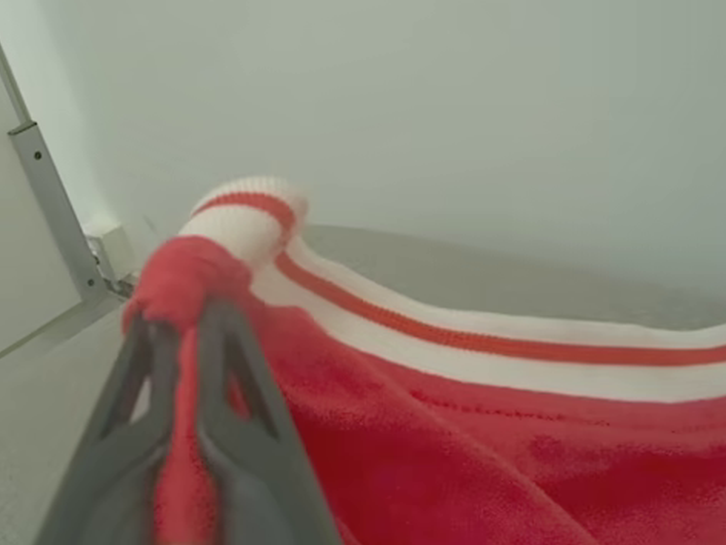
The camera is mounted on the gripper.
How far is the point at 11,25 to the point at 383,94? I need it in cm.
Estimated: 60.7 centimeters.
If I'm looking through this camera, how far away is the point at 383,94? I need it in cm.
I'd estimate 68.4 centimeters.
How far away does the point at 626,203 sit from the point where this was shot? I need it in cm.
About 58.6 centimeters.
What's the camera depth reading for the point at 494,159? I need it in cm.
64.0 centimeters or so.
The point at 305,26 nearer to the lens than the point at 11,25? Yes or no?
Yes
